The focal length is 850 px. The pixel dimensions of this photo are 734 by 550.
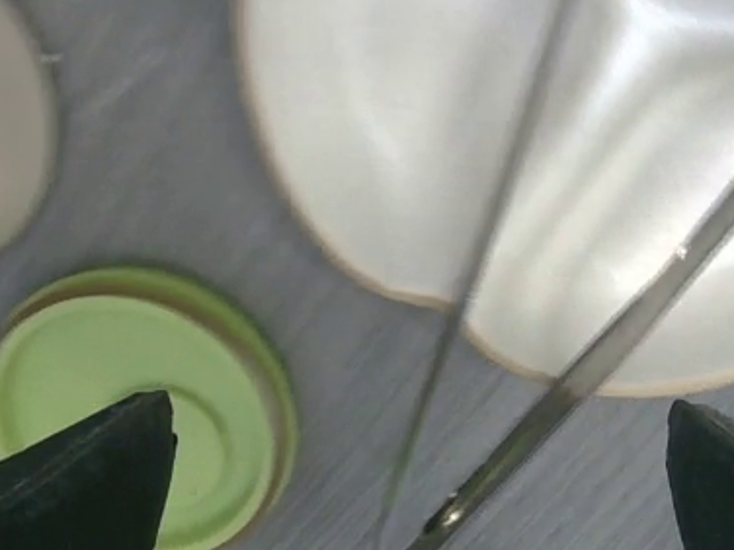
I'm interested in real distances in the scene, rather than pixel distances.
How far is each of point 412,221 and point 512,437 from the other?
98 millimetres

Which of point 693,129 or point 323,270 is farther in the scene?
point 323,270

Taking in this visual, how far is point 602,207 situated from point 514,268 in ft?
0.10

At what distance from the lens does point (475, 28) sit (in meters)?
0.23

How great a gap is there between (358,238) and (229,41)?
7.8 centimetres

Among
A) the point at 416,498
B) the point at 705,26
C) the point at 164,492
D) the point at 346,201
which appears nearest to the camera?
the point at 164,492

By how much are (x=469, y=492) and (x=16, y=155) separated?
189 mm

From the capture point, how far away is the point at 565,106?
0.23 meters

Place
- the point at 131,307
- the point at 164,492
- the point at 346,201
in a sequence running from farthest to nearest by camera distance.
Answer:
the point at 131,307 > the point at 346,201 > the point at 164,492

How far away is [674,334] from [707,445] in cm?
12.3

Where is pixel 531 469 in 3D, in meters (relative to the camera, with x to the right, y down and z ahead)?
(0.060, 0.071, 0.300)

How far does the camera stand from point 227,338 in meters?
0.29

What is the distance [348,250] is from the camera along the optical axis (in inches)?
9.79

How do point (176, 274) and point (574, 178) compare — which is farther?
point (176, 274)

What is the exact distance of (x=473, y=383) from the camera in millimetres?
294

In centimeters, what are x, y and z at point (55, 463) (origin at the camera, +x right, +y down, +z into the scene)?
(-4.0, 2.4, 11.1)

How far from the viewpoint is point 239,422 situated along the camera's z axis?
0.30 m

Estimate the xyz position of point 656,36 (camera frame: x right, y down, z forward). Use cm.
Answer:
(7.7, -6.3, 22.0)

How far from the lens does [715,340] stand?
236 millimetres

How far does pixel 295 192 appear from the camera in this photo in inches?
9.66

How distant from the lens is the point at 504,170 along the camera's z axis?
0.24m

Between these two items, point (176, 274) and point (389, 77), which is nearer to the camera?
point (389, 77)

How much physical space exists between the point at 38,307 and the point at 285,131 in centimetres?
11.6
